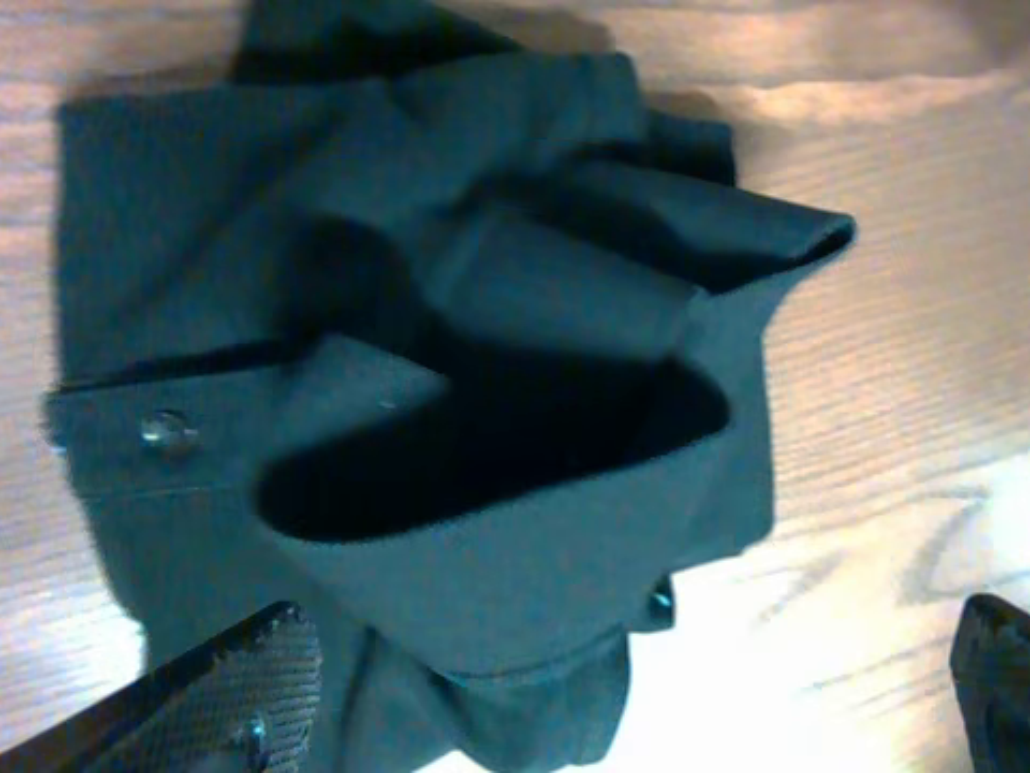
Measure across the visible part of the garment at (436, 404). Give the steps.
Actual size ≈ 22.3 cm
Edge pixels: (59, 307), (772, 491)
Size in the image = √((772 - 59)² + (491 - 307)²) = 736 px
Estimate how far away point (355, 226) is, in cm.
17.5
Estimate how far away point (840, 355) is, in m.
0.29
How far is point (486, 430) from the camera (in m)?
0.17
